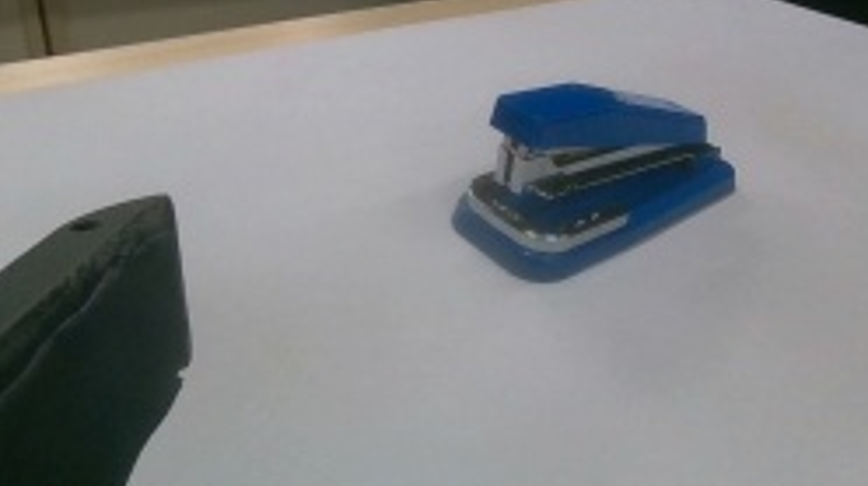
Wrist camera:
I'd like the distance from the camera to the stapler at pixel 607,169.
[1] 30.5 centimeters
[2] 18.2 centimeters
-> [1] 30.5 centimeters
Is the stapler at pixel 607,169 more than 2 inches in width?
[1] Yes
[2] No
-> [1] Yes
